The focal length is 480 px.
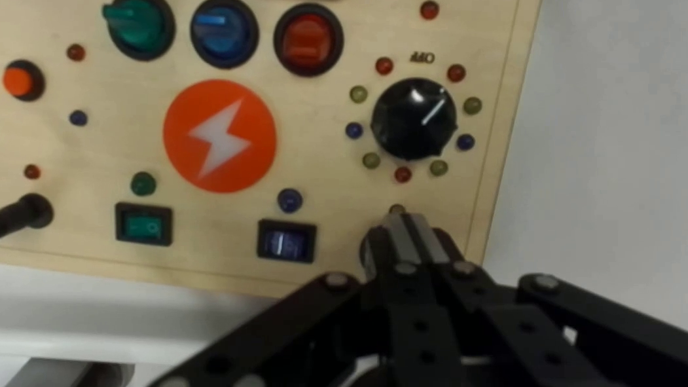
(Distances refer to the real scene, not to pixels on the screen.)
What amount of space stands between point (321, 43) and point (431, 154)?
0.050 m

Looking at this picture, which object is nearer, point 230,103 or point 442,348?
point 442,348

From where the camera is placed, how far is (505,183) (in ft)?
0.628

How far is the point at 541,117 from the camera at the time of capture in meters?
0.184

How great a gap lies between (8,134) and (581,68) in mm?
207

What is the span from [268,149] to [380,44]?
1.98 inches

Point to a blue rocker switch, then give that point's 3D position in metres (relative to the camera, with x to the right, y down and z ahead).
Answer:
(287, 241), at (-0.021, 0.017, 0.174)

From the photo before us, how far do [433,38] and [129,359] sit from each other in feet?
0.551

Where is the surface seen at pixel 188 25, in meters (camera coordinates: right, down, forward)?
(-0.050, -0.054, 0.152)

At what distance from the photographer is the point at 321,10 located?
0.486 ft

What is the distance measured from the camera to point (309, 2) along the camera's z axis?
0.149m

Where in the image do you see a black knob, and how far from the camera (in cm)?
(414, 118), 15.3 cm

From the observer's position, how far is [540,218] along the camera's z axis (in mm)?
195

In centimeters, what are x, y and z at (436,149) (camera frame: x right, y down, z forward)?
(3.0, -1.4, 15.7)

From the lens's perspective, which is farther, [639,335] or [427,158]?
[427,158]

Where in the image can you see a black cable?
(0,220)

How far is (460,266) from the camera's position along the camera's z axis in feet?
0.434

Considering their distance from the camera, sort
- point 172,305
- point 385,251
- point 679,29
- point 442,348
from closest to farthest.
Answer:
point 442,348 → point 385,251 → point 679,29 → point 172,305

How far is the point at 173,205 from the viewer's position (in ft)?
0.561

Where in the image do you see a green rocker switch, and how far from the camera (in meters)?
(144, 224), 0.173 meters

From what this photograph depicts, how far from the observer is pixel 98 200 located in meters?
0.171
